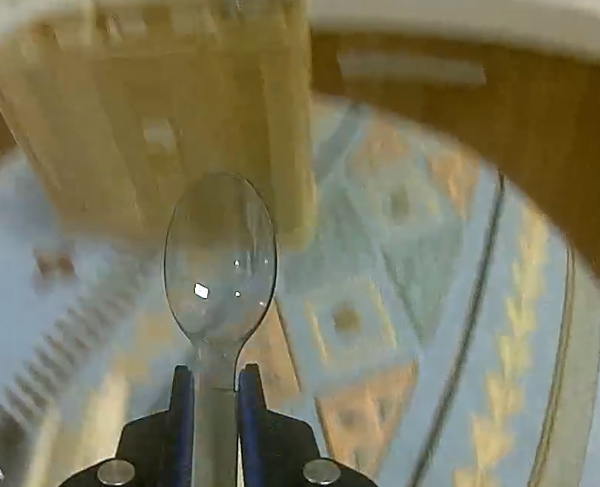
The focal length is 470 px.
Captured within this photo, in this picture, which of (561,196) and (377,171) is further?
(561,196)

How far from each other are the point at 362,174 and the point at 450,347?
0.150 metres

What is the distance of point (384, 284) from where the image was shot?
0.280 m

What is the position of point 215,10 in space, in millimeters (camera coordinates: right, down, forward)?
(-44, -134, 240)

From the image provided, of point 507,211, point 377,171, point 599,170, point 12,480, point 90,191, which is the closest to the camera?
point 12,480

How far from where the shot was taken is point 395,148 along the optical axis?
0.367m

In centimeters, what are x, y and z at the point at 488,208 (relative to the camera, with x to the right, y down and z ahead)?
(13.9, -2.7, 32.1)

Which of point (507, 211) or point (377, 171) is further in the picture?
point (377, 171)

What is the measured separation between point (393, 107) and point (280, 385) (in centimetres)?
33.3

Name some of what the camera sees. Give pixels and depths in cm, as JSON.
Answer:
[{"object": "utensil box", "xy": [161, 120], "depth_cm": 22.8}]

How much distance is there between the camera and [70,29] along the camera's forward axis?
0.810 ft

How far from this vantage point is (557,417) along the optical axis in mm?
217

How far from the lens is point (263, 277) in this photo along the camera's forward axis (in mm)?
160

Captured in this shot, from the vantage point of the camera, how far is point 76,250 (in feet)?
1.002

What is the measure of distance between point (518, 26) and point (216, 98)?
12.58 inches

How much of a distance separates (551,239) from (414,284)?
11.7 cm

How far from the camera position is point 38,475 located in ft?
0.648

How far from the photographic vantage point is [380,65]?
0.432 metres
